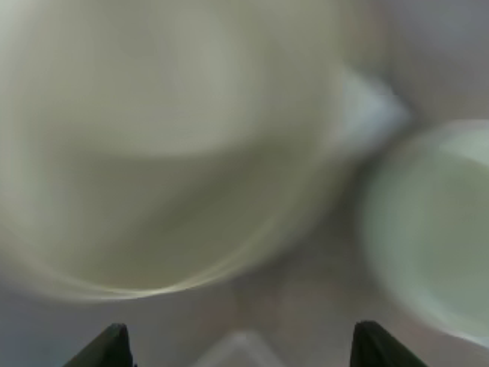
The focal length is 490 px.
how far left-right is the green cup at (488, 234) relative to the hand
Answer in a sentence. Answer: To line the gripper up with the green cup at (488, 234), it needs to move 13.8 centimeters right.
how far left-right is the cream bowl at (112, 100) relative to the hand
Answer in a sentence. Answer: To line the gripper up with the cream bowl at (112, 100), it needs to move 7.3 centimeters left.
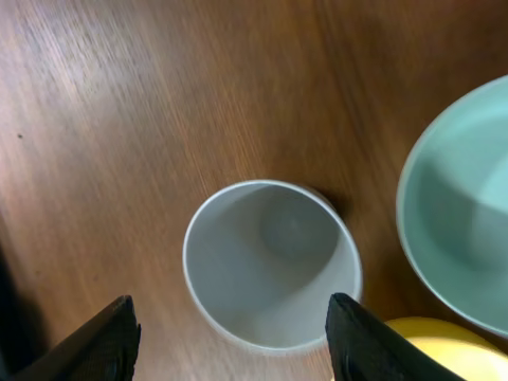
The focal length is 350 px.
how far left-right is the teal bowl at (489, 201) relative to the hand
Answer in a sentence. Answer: To line the gripper up with the teal bowl at (489, 201), it needs to move 14.2 centimeters right.
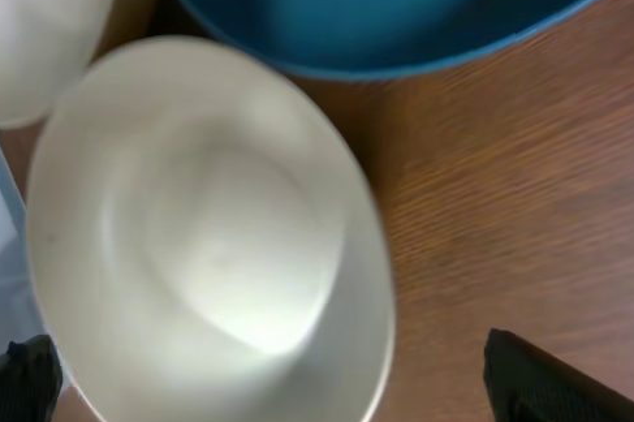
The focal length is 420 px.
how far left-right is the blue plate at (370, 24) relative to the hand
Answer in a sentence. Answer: To line the gripper up with the blue plate at (370, 24), it needs to move 4.5 centimeters right.
